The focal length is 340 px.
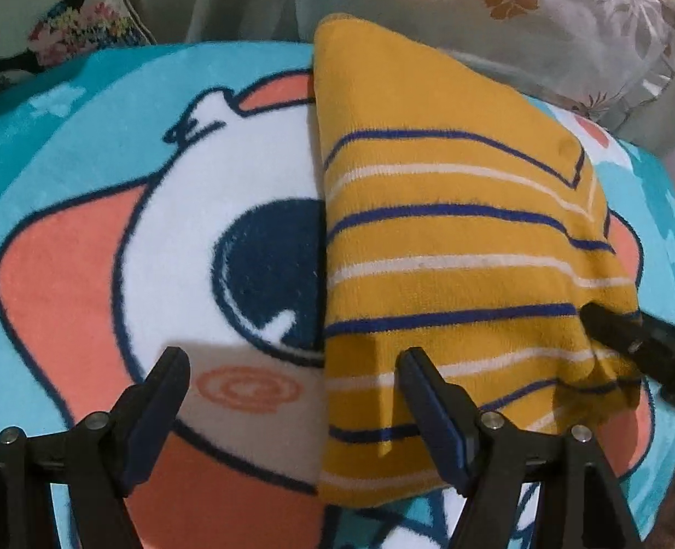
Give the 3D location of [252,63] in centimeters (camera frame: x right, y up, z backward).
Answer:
(-6.0, 16.1, -21.5)

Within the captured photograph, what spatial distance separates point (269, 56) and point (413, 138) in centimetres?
15.8

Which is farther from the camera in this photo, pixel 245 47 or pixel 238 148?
pixel 245 47

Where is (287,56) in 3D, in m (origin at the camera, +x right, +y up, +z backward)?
(-0.035, 0.171, -0.224)

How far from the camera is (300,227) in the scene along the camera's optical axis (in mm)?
173

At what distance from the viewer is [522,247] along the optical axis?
0.133 metres

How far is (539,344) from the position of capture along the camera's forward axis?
0.424ft

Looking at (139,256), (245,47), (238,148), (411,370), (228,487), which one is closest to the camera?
(411,370)

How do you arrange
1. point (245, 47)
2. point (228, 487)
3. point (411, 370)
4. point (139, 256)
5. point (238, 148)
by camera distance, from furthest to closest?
point (245, 47) → point (238, 148) → point (139, 256) → point (228, 487) → point (411, 370)

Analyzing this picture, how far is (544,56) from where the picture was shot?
22.5 cm

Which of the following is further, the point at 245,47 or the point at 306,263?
the point at 245,47

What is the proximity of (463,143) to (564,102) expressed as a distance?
267mm

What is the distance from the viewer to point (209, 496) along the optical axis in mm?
122

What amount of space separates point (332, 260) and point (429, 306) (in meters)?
0.044

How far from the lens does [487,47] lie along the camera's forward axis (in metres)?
0.229

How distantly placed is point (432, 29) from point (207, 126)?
20.2 cm

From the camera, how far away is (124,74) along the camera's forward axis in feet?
0.642

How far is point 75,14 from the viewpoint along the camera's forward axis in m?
0.147

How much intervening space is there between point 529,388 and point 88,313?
0.711 feet

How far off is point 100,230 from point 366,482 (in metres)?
0.182

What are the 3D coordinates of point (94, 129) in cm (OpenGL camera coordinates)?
(-16.6, 10.1, -17.4)

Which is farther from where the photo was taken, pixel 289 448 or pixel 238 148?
pixel 238 148

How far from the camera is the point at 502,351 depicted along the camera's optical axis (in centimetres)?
12.7
